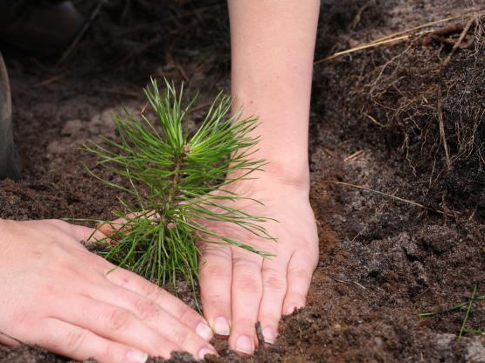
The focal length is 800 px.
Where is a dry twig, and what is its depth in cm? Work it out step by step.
Pixel: (395, 197)
Edge pixels: (325, 180), (456, 215)
Apparent size = √((456 − 325)² + (215 − 180)²) = 136 px
True size ≈ 9.0 cm
Distance = focal length × true size / apparent size = 800 × 9.0 / 136 = 52.9 cm
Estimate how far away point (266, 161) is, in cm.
54.7
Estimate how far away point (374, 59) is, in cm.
60.2
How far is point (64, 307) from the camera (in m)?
0.445
